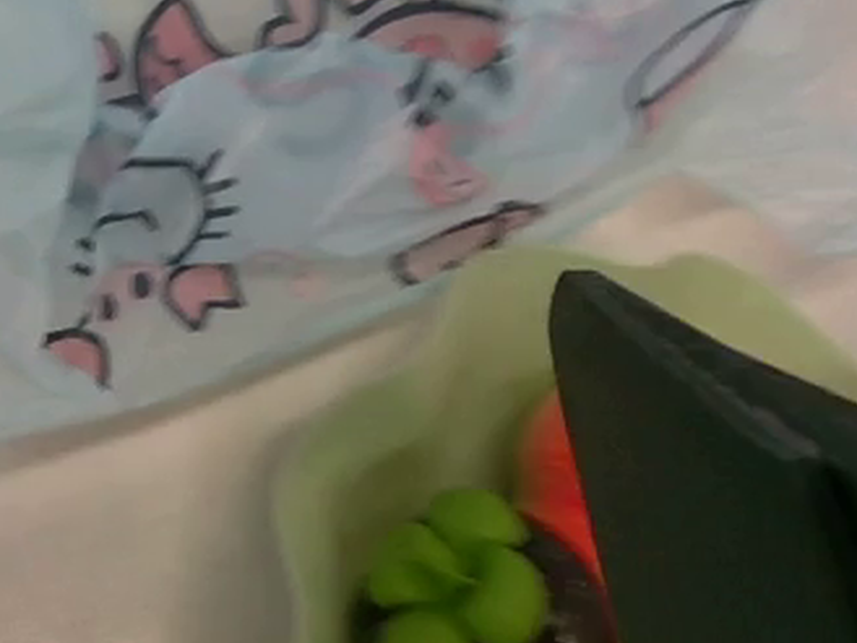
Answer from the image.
The Euclidean distance from the gripper fingertips to the red fruit @ <550, 493> is 16.9cm.
Along where the gripper points, the separation between its tips and the green bowl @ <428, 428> is 4.2cm.
The mangosteen is located 12.0cm from the end effector's fingertips.
The lateral offset of the green bowl from the gripper fingertips is 4.2cm right.
